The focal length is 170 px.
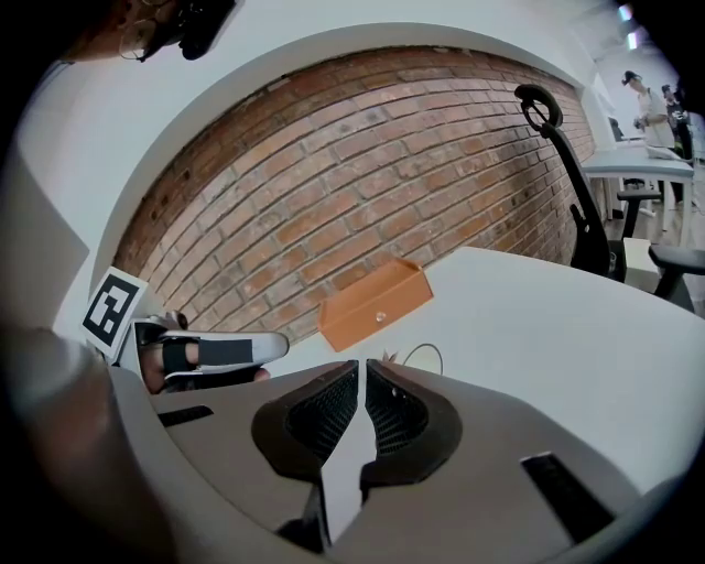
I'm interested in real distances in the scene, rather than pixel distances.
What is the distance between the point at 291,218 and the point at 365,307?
28.9cm

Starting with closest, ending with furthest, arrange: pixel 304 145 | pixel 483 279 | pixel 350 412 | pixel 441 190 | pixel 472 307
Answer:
pixel 350 412 < pixel 472 307 < pixel 483 279 < pixel 304 145 < pixel 441 190

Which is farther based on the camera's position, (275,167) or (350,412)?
(275,167)

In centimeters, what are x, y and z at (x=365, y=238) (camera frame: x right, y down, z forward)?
(1.9, -11.1, 43.1)

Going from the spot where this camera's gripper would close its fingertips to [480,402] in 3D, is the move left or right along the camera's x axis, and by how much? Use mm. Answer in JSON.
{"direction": "right", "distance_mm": 58}

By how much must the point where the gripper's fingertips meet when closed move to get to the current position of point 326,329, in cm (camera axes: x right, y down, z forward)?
(-5.7, 4.8, 22.1)

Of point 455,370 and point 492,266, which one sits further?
point 492,266

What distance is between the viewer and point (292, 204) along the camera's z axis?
385 millimetres

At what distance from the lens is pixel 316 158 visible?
0.360 meters

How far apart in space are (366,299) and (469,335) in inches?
7.87

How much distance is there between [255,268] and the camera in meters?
0.414

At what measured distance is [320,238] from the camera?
416 millimetres

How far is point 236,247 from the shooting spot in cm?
39.2

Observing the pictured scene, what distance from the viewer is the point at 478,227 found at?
1.512ft

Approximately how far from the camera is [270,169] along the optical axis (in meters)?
0.352

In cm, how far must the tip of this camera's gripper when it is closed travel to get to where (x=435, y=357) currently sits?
17.3

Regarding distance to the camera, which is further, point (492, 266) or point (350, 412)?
point (492, 266)

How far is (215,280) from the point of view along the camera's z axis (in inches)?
15.96

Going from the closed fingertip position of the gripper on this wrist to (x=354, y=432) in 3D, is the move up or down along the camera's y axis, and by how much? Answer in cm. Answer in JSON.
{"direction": "down", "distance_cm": 14.7}

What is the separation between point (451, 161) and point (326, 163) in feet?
1.192

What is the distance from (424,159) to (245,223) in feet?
1.711

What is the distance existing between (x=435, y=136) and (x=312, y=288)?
574 millimetres

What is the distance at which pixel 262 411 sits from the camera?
0.158 feet

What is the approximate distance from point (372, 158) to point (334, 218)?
192 millimetres

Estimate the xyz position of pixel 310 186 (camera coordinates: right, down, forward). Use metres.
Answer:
(-0.121, -0.236, 0.378)

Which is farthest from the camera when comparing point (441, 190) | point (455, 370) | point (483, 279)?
point (441, 190)

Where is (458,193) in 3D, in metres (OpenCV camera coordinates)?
(0.304, -0.263, 0.425)
